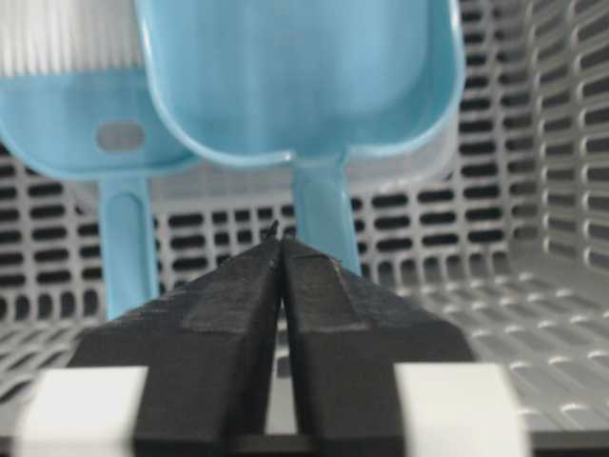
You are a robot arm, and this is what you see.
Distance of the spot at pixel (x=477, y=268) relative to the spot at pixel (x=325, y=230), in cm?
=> 14.4 cm.
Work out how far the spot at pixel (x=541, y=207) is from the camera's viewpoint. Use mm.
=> 355 mm.
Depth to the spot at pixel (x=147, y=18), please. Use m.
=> 0.278 m.
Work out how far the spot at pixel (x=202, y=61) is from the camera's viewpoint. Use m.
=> 0.300 m.
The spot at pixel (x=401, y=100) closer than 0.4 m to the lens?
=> Yep.
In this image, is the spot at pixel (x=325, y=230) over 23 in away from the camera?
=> Nope.
